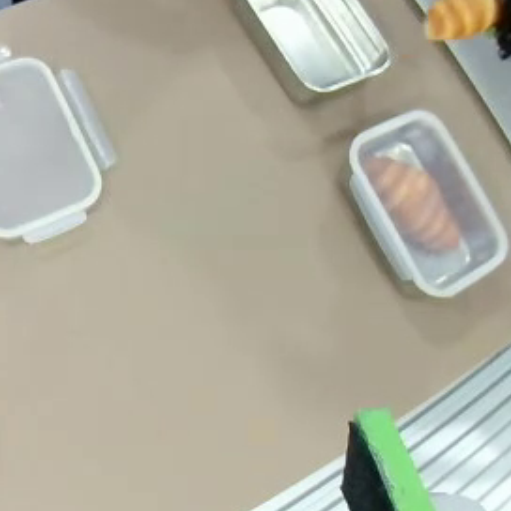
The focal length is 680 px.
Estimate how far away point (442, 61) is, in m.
0.807
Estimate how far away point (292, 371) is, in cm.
66.6
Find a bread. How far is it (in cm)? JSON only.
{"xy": [406, 188], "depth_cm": 71.0}
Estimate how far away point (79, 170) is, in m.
0.687
